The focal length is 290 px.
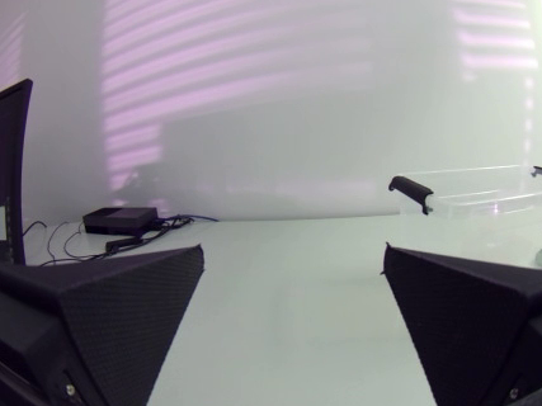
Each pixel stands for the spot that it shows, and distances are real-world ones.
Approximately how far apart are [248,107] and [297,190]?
27.3 centimetres

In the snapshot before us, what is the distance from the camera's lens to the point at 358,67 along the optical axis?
687mm

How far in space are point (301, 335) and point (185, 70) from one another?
76.8 centimetres

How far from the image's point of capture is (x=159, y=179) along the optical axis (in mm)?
873

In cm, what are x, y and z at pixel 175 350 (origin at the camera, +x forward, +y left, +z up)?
(32.2, 12.4, -19.1)

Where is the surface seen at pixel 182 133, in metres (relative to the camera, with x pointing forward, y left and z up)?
(0.822, 0.270, 0.204)

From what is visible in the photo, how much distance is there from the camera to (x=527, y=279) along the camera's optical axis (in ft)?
0.139

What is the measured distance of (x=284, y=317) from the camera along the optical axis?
38.4 cm

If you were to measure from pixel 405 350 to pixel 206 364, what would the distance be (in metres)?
0.233

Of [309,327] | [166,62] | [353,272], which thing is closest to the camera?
[309,327]

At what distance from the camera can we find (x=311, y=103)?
28.95 inches

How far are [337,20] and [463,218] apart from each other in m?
0.676

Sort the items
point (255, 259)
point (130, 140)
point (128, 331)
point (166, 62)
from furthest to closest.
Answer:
point (130, 140) → point (166, 62) → point (255, 259) → point (128, 331)

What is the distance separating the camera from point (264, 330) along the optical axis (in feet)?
1.182

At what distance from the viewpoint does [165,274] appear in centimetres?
8.0

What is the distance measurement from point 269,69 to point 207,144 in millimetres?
279

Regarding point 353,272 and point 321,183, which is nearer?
point 353,272

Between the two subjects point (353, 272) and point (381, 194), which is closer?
point (353, 272)

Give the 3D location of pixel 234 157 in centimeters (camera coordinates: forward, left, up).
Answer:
(81.2, 10.6, 12.8)

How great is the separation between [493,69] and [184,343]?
3.294 ft

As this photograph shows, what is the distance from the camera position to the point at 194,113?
800mm

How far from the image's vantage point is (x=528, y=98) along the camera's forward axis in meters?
0.592

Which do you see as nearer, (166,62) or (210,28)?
(210,28)
